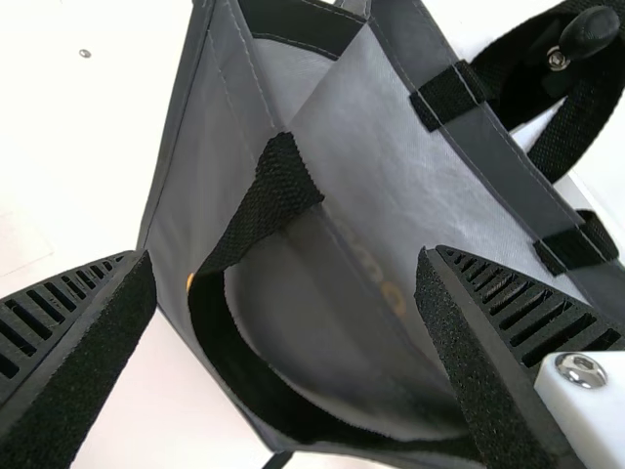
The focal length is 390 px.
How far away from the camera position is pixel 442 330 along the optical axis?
95mm

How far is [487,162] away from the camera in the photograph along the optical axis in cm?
21.3

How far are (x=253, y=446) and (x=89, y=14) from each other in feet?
2.157

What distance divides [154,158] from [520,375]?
0.553 metres

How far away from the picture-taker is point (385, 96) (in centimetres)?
21.3

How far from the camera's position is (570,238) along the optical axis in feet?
0.694

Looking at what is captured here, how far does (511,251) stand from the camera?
0.755 feet

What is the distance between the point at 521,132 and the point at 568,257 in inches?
3.01

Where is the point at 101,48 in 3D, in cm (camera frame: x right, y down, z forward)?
(-31.5, -27.6, 56.4)

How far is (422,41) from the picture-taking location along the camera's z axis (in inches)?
7.77

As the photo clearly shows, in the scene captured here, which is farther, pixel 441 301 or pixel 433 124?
pixel 433 124

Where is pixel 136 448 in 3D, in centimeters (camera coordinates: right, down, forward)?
(-18.7, 22.7, 40.1)

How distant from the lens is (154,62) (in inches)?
23.62

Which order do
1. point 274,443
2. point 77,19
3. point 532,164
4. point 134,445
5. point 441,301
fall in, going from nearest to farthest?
point 441,301
point 532,164
point 134,445
point 274,443
point 77,19

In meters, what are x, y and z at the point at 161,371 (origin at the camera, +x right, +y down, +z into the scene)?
(-0.175, 0.159, 0.441)

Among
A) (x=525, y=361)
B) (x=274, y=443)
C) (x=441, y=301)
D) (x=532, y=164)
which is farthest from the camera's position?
(x=274, y=443)

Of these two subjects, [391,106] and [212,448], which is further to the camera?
[212,448]

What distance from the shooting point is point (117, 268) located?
10.0 cm

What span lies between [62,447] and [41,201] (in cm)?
47.5

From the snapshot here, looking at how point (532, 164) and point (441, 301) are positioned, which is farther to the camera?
point (532, 164)

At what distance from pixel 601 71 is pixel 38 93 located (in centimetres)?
59.7

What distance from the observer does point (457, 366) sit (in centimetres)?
8.6

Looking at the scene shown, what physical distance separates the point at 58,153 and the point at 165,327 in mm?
258
